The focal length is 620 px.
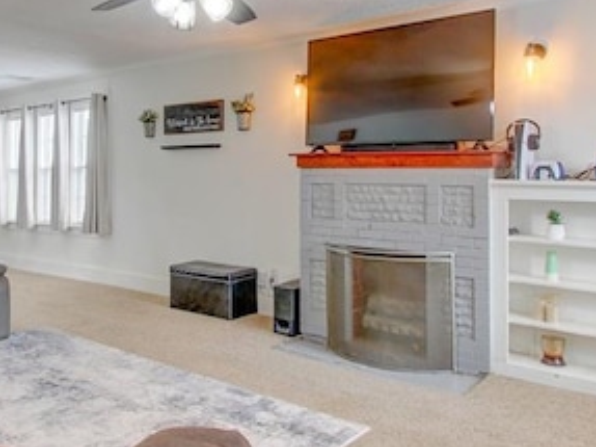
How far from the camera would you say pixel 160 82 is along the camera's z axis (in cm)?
612

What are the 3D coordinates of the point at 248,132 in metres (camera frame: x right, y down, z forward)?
(-0.46, -0.84, 5.51)

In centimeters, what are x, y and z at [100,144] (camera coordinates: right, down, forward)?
(-219, -88, 659)

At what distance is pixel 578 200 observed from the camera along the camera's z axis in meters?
3.83

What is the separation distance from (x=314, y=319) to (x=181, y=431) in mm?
3227

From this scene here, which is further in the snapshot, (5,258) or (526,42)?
(5,258)

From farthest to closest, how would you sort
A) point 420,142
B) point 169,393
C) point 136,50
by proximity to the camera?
point 136,50
point 420,142
point 169,393

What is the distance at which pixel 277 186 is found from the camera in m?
5.38

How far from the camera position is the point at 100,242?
22.6 ft

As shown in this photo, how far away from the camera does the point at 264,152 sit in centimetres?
542

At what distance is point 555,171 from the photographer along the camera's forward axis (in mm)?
3897

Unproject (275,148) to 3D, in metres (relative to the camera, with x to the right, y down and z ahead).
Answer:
(-0.21, -0.66, 5.34)

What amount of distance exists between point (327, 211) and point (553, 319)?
1.62 metres

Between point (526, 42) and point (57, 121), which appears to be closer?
point (526, 42)

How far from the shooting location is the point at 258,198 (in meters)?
5.52

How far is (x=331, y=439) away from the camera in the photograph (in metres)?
3.09

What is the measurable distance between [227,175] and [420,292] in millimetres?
2285

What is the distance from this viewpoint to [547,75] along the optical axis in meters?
4.05

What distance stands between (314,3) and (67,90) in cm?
421

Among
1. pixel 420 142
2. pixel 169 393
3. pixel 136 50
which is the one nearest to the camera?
pixel 169 393

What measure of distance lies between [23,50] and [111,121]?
57.8 inches

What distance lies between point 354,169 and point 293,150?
912mm
